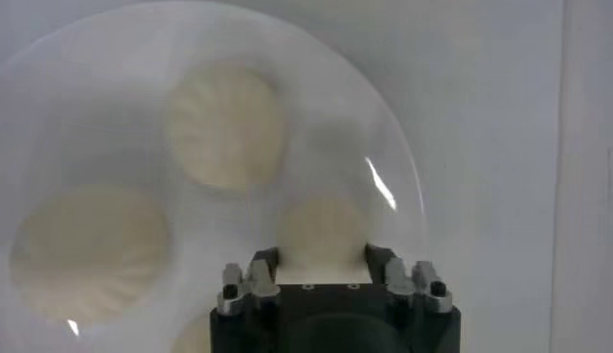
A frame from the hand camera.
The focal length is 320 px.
**Question:** What depth does the camera see the cream-white dough buns located at column 226, row 123 at (meters)?
**Answer:** about 0.224 metres

**Question:** I want the depth gap: how far behind the spot at pixel column 157, row 191 is the flat white round plate located at column 388, row 163 (meters)?
**Answer:** about 0.039 metres

**Question:** Need depth of the spot at pixel column 574, row 168 from the camera. Give it in meters.
**Answer:** about 0.341 metres

**Question:** Can you tell how far the spot at pixel column 491, row 181 is from the camera (meters)?
**Answer:** about 0.313 metres

**Question:** What depth would a depth sensor at the camera report for the spot at pixel column 569, row 218 (meters)?
**Answer:** about 0.342 metres

